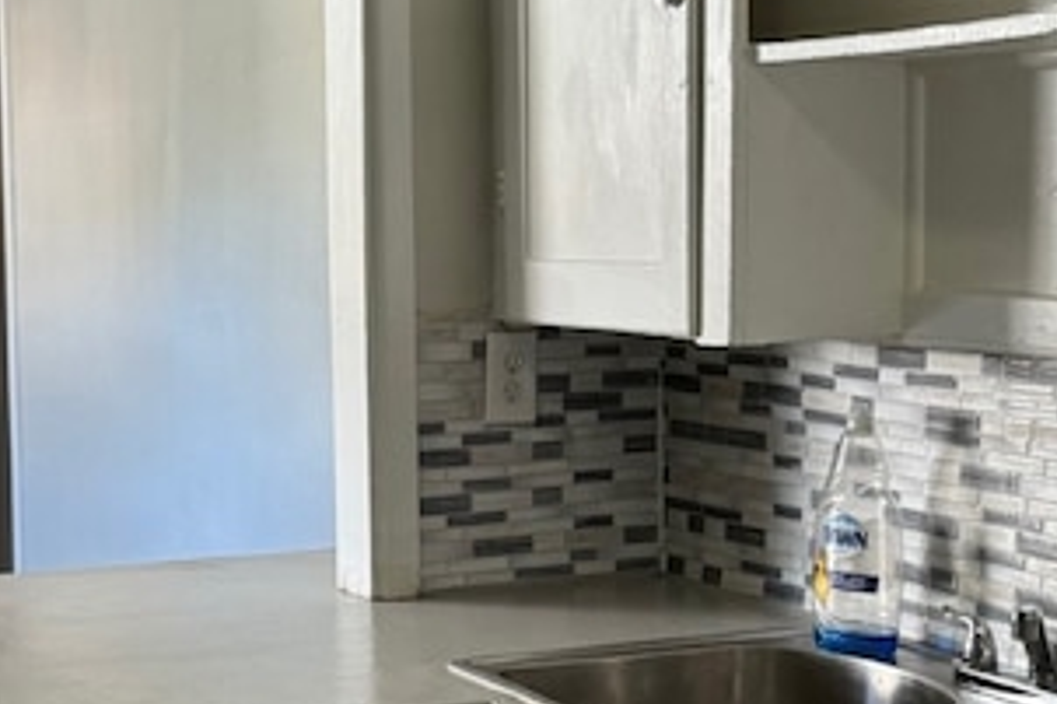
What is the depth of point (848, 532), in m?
2.46
